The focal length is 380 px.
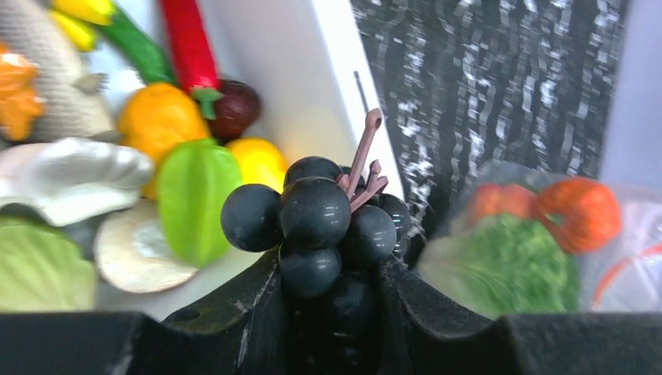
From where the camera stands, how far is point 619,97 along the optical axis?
734mm

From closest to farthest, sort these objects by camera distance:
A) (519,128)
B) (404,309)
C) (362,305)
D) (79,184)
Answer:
(404,309) < (362,305) < (79,184) < (519,128)

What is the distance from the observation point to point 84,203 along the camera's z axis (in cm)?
23.5

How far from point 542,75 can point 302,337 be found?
0.63 m

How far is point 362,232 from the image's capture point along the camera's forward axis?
11.1 cm

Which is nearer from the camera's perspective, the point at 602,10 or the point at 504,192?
the point at 504,192

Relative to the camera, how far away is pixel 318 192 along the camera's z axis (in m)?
0.10

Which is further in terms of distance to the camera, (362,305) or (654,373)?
(362,305)

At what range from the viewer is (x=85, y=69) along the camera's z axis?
0.25 meters

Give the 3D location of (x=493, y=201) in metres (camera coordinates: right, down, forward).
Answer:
(0.183, 0.016, 0.422)

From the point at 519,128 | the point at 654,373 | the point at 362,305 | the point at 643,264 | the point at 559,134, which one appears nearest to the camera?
the point at 654,373

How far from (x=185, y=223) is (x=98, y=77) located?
0.11 meters

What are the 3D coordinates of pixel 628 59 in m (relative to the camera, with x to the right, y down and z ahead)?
(0.586, -0.253, 0.727)

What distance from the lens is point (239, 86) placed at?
0.30m

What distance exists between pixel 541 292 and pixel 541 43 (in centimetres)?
39.9

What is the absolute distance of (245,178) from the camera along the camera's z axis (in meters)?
0.28

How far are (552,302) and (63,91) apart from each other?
0.45 metres

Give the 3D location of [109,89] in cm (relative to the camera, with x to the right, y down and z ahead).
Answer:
(-16.4, -7.2, 28.0)

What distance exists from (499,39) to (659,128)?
426 mm

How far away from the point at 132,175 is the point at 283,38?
12.9 cm

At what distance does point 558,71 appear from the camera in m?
0.61

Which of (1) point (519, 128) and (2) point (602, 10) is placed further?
(2) point (602, 10)

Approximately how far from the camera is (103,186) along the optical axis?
0.757 ft
